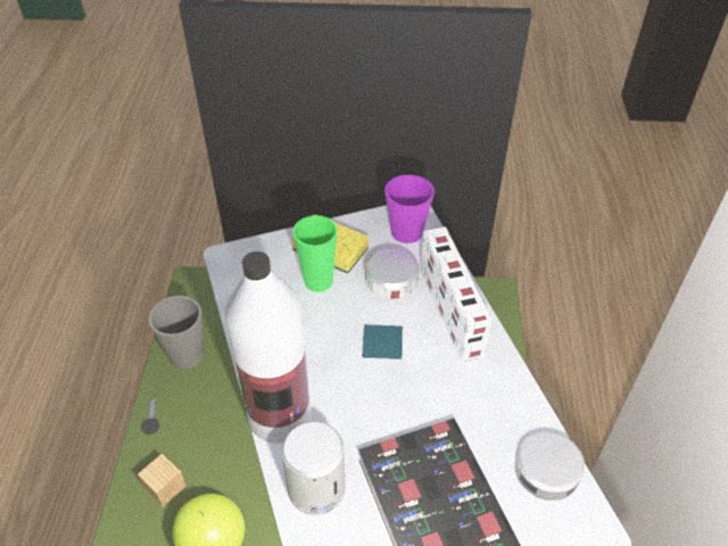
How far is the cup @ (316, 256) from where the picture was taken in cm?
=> 110.5
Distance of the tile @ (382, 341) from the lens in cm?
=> 110.5
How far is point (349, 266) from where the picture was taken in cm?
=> 119.7
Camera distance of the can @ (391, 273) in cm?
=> 115.8
